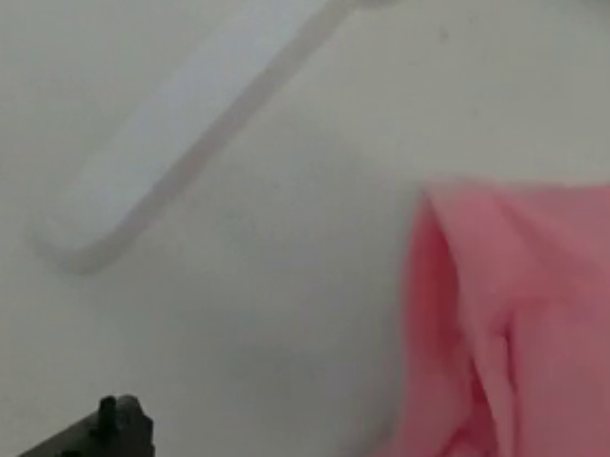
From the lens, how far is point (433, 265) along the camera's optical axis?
0.32 meters

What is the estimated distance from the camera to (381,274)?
33.6 cm

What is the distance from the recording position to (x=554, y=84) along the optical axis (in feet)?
1.09

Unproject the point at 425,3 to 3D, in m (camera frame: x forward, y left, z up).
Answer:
(0.352, -0.049, 0.091)

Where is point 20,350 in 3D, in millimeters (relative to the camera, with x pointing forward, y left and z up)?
(366, 116, -51)

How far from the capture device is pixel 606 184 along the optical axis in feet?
1.05

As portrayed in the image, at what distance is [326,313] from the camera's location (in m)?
0.34

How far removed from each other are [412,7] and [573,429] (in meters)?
0.18

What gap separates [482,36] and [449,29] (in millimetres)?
14

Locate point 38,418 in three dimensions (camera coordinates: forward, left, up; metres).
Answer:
(0.358, 0.107, -0.078)

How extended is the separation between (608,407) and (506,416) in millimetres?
35

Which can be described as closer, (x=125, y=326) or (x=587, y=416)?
(x=587, y=416)

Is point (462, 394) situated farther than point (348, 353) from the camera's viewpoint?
No

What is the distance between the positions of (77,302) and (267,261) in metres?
0.08

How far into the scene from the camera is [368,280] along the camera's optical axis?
0.34 meters

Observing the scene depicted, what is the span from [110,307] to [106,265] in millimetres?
17

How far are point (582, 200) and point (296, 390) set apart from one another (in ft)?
0.43

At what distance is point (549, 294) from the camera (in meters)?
0.30

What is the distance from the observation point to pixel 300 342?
0.34 metres

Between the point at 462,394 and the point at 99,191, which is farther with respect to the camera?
the point at 99,191

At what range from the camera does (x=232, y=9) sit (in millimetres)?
351
